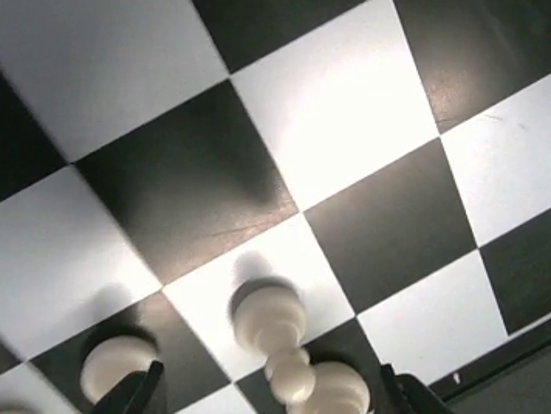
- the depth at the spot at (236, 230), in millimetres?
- About 119 millimetres.
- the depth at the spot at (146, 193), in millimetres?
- About 111 millimetres.
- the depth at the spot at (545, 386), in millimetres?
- About 192 millimetres.
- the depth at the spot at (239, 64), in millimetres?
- About 104 millimetres.
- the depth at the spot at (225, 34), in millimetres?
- About 101 millimetres.
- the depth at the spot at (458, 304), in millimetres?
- About 144 millimetres.
